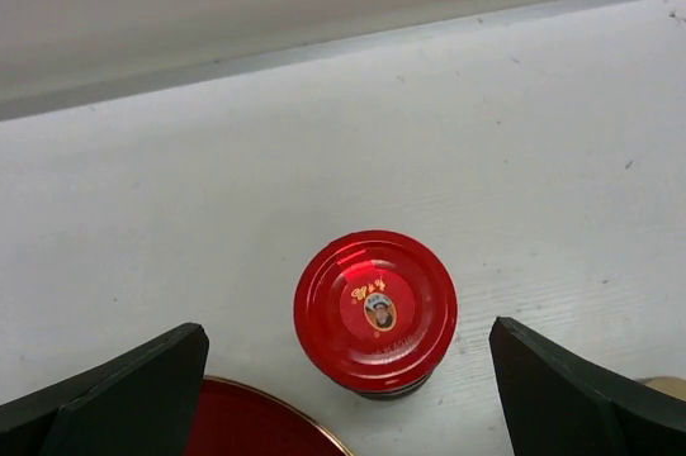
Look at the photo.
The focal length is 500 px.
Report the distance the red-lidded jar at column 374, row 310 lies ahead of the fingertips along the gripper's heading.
~0.033 meters
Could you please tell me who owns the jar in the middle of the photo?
I'm sorry, but the photo doesn't show who owns the jar.
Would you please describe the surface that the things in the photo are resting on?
They are resting on a whitish, flat surface with some small dark specks and marks.
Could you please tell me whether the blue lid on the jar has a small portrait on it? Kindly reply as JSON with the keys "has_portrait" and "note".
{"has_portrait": true, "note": "The lid is red rather than blue, and it has a small portrait on it."}
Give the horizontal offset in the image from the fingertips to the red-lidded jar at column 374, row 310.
right by 0.010 meters
